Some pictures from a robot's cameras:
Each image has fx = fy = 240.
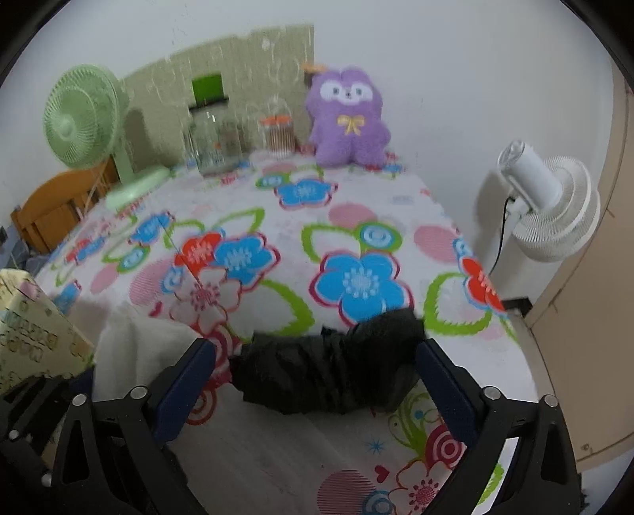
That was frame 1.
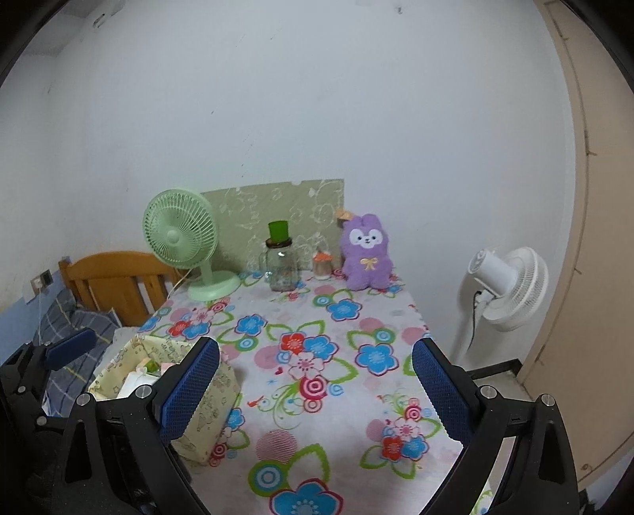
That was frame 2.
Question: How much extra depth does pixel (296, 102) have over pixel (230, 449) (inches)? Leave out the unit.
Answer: 12.5

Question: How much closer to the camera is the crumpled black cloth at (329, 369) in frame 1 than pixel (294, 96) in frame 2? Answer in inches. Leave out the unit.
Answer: 18.1

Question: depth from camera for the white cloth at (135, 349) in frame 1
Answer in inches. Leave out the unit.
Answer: 4.4

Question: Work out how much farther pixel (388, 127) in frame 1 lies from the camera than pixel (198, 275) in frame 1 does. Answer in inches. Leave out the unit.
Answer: 9.4

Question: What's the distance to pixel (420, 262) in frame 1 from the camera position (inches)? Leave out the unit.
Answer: 8.1

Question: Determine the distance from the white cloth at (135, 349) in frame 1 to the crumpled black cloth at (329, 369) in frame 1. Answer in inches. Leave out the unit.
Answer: 4.5

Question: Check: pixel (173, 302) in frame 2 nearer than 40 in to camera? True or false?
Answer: True.

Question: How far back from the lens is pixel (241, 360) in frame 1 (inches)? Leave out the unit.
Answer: 4.4

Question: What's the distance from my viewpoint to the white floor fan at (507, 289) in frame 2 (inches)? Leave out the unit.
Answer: 22.6

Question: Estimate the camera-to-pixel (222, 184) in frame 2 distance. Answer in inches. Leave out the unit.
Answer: 27.1

